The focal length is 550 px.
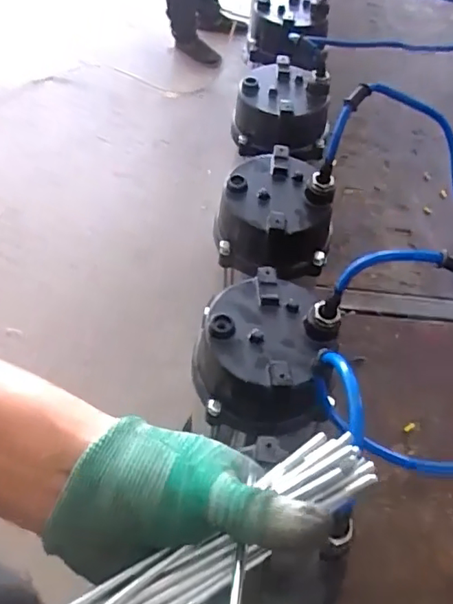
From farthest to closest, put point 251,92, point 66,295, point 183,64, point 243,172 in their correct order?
point 183,64 → point 66,295 → point 251,92 → point 243,172

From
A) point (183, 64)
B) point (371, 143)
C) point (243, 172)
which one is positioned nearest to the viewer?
point (243, 172)

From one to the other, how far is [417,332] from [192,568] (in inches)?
21.57

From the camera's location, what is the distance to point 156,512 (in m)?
0.27

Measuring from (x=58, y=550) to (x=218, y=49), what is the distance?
2.38m

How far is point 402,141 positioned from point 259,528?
34.89 inches

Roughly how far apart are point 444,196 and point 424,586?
1.970 feet

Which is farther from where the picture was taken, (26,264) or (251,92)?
(26,264)

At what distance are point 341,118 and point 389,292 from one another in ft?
1.21

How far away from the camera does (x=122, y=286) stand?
184.5 cm

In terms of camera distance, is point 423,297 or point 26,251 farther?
point 26,251

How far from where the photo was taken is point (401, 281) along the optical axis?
31.01 inches

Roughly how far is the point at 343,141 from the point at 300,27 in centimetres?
30.7

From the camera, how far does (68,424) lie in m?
0.30

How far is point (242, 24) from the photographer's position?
2.45 meters

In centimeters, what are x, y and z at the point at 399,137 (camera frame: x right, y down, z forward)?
(31.6, -30.3, 97.4)

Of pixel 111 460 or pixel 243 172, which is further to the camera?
pixel 243 172

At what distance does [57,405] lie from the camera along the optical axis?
307 millimetres

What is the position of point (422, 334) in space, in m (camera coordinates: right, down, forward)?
(0.269, 0.044, 0.737)

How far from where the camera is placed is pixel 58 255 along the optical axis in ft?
6.13

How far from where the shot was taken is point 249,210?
529mm

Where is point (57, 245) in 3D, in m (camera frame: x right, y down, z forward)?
(-0.569, -0.193, 1.891)

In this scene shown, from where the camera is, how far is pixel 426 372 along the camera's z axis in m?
0.71
